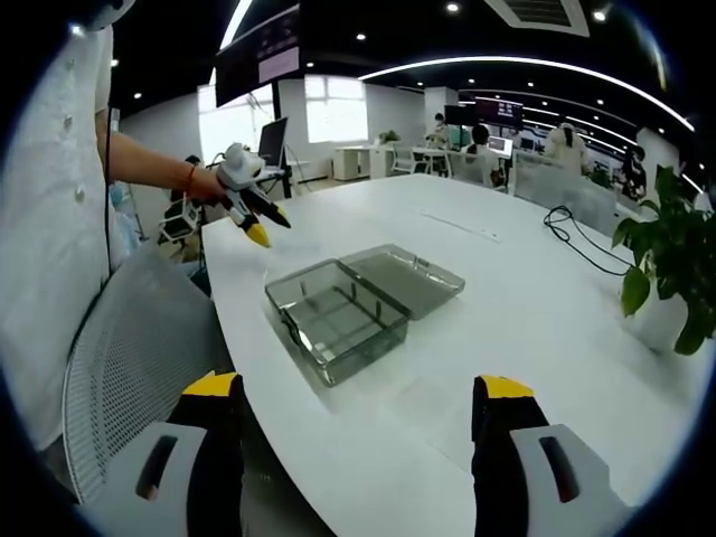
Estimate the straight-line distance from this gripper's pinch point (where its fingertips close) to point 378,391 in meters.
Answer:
0.108

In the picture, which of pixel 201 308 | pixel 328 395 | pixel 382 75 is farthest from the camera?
pixel 382 75

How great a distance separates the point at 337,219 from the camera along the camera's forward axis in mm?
631

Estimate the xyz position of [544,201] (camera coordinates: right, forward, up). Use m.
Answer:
(0.856, 0.809, 0.331)

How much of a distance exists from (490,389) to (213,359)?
0.307 m

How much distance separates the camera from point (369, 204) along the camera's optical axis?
2.452 ft

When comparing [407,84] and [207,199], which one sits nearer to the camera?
[207,199]

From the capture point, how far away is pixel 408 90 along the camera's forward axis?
506.9cm

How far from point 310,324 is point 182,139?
5.145 metres

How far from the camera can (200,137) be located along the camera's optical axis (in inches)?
129.99

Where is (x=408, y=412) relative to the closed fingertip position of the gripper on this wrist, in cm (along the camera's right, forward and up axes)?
(4.3, 6.8, -7.0)

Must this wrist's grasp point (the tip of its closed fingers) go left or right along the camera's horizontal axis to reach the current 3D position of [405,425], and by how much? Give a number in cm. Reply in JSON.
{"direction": "right", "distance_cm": 3.8}

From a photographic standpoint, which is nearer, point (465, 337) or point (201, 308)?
point (465, 337)

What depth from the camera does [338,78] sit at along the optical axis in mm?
4165

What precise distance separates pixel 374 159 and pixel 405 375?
4.222 m

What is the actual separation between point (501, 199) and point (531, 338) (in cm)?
78.2

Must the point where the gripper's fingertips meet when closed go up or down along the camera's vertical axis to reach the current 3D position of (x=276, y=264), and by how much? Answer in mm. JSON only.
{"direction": "up", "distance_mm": 79}

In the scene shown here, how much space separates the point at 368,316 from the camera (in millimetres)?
310

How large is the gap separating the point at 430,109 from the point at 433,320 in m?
6.232

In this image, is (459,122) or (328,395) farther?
(459,122)

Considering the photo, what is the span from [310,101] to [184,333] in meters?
5.581

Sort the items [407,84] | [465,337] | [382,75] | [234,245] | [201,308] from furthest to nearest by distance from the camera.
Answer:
1. [407,84]
2. [382,75]
3. [234,245]
4. [201,308]
5. [465,337]

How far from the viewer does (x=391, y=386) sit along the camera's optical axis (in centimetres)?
22.0

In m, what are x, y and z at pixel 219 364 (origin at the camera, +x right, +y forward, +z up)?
(-0.183, 0.256, -0.119)

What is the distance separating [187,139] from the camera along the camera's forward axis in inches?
124.17

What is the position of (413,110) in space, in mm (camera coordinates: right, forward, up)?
(1546, 5452, 4657)

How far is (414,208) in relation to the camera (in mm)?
691
